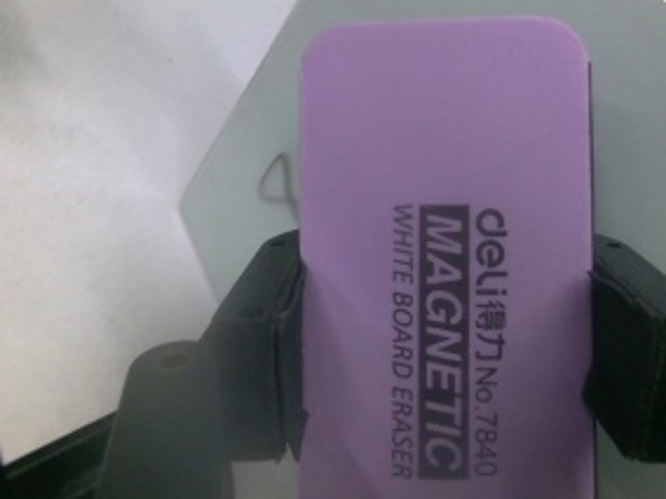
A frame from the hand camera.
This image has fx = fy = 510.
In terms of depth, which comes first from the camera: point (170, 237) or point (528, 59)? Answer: point (528, 59)
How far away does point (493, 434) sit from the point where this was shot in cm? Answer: 8.2
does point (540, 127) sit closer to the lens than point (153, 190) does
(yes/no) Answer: Yes
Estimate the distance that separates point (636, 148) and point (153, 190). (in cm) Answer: 18.2
